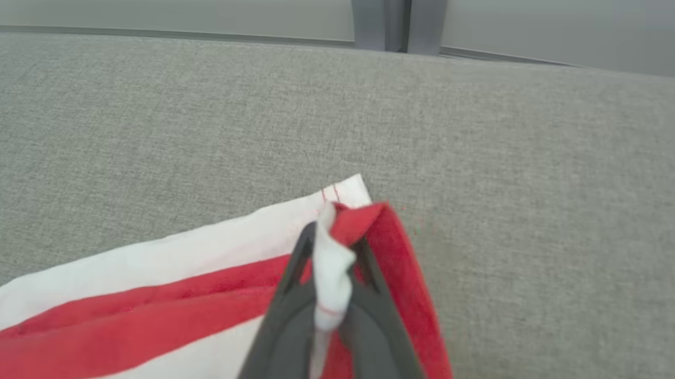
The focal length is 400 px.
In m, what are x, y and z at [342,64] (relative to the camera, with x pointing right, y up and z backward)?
(0.002, 0.064, -0.205)

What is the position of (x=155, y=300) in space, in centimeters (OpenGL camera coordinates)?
(-7.1, -4.3, -14.9)

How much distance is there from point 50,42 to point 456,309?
27.0 centimetres

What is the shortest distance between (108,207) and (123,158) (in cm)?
2.6

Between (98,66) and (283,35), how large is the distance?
1.130ft

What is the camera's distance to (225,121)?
19.1 centimetres

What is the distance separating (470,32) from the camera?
0.465 m

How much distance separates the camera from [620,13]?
1.295ft

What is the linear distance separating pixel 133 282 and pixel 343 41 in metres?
0.442

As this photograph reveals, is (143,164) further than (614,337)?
Yes

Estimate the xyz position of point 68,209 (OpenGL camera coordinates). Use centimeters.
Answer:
(-12.2, -0.9, -17.4)

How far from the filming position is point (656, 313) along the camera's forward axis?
135 millimetres

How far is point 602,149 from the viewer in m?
0.169

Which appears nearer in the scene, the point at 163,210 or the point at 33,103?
the point at 163,210

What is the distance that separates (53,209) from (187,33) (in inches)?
18.14

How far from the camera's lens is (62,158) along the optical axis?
0.618ft

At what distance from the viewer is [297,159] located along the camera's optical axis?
0.577 ft

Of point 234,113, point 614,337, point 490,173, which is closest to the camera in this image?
point 614,337

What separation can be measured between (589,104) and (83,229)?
0.771 ft

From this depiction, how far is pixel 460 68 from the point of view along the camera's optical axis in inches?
7.72

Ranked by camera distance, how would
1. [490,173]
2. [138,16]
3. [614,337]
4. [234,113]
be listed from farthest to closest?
[138,16] → [234,113] → [490,173] → [614,337]

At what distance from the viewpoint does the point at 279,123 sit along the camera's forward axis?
0.617 feet

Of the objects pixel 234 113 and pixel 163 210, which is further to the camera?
pixel 234 113
